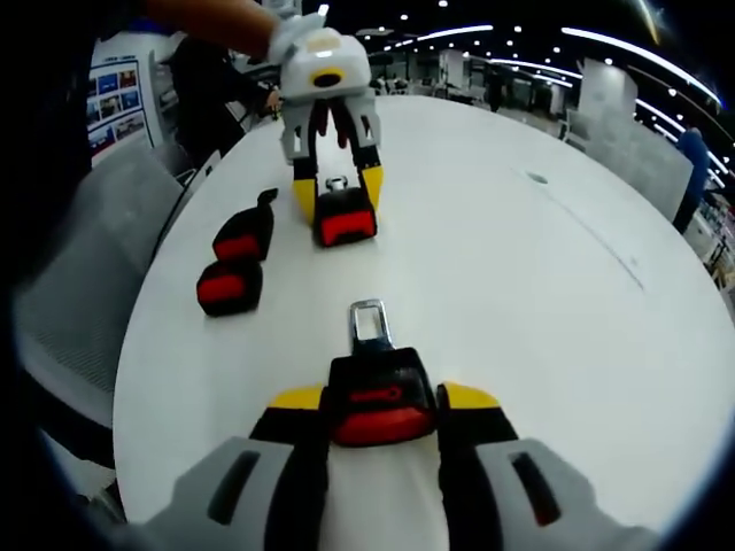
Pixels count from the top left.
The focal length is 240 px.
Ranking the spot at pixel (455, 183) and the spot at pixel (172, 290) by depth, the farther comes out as the spot at pixel (455, 183).
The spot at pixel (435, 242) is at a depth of 205 millimetres.
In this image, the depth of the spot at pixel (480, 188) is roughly 276 millimetres.
